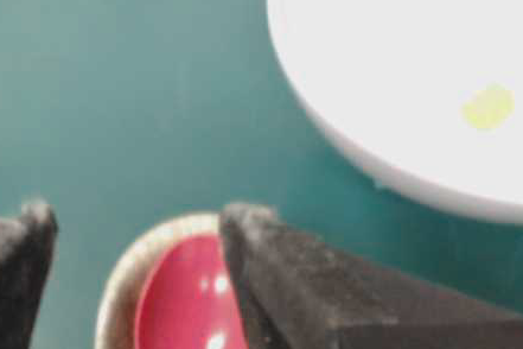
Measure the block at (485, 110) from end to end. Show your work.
Physical span ≈ 1.7 cm
Opposite edges: (470, 125), (508, 90)
Apparent span = √((508 − 470)² + (125 − 90)²) = 52 px
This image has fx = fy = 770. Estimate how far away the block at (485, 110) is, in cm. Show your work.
Depth = focal length × physical span / apparent span = 770 × 1.7 / 52 = 25.2 cm
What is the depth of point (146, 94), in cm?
30.3
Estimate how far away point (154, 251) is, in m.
0.241
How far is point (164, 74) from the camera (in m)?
0.307
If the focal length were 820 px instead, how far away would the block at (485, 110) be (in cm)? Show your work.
Depth = focal length × physical span / apparent span = 820 × 1.7 / 52 = 26.8 cm
